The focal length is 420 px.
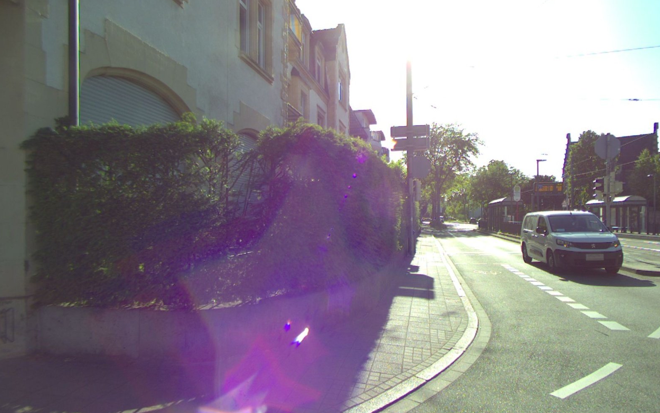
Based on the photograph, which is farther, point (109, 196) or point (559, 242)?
point (559, 242)

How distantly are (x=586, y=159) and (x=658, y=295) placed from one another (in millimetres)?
69807

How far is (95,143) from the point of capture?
446 centimetres

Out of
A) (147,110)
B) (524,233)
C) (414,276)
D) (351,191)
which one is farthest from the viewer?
(524,233)

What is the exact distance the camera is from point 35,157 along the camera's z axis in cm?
447

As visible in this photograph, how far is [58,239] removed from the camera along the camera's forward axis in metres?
4.38

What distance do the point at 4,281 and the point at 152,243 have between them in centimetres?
160

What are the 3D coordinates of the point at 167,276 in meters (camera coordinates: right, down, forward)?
(-1.64, 0.68, 4.22)

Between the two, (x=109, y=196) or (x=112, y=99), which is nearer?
(x=109, y=196)

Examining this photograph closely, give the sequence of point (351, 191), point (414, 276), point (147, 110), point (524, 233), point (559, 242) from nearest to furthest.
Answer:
point (351, 191)
point (147, 110)
point (414, 276)
point (559, 242)
point (524, 233)

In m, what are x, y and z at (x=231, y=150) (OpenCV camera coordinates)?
(-1.09, -0.60, 4.64)

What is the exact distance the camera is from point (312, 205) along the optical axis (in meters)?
4.95

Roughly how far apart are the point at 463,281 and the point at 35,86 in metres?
9.16

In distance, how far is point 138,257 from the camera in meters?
4.17

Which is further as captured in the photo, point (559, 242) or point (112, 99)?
point (559, 242)

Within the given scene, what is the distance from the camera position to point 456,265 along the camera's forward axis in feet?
45.6

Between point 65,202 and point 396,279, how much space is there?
7206mm

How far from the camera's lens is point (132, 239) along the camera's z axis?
13.6ft

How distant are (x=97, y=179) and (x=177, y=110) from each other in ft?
11.4

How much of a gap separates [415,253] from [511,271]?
5768mm

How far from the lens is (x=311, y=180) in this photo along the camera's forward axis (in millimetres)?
5050

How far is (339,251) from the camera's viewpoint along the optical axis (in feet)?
17.8

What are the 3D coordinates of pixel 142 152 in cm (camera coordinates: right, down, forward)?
(-188, -52, 421)
